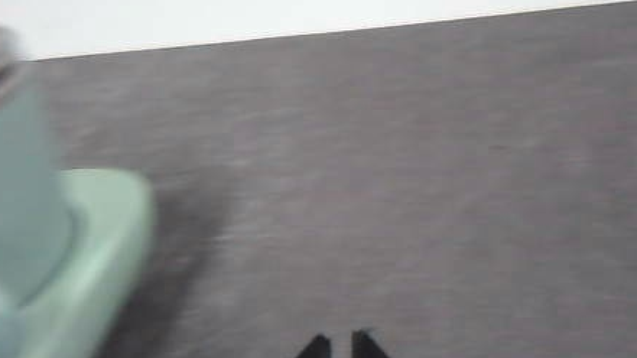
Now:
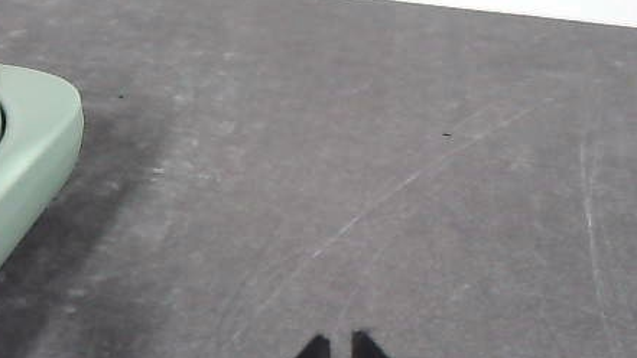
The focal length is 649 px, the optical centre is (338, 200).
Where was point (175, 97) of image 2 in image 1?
[234, 163]
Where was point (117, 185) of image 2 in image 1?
[189, 259]
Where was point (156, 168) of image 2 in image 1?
[224, 235]
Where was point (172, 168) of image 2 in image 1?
[238, 233]
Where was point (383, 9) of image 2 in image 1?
[420, 33]
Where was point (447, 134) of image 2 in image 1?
[498, 148]
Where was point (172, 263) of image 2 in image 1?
[246, 325]
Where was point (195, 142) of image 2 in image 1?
[255, 203]
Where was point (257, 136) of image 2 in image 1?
[312, 186]
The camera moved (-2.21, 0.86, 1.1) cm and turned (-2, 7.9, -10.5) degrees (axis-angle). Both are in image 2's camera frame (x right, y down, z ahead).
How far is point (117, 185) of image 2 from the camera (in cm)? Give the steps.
In image 1: (189, 259)
Lens distortion: small
With the camera's turn undone = (189, 259) rotated by (2, -7.9, 10.5) degrees = (85, 201)
Parallax in x = 85 - 117 = -32 px
Pixels from centre = 85 - 338 = -253 px
Depth = (focal length × move right - pixels from centre × move ahead) / parallax = (649 × (-2.21) - (-253) × 1.1) / (-32) = (-1434.29 - (-278.3)) / (-32) = -1155.99 / (-32) = 36.1 cm
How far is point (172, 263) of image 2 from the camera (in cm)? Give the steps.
In image 1: (246, 325)
Lens distortion: small
With the camera's turn undone = (246, 325) rotated by (2, -7.9, 10.5) degrees = (134, 278)
Parallax in x = 134 - 172 = -38 px
Pixels from centre = 134 - 338 = -204 px
Depth = (focal length × move right - pixels from centre × move ahead) / parallax = (649 × (-2.21) - (-204) × 1.1) / (-38) = (-1434.29 - (-224.4)) / (-38) = -1209.89 / (-38) = 31.8 cm
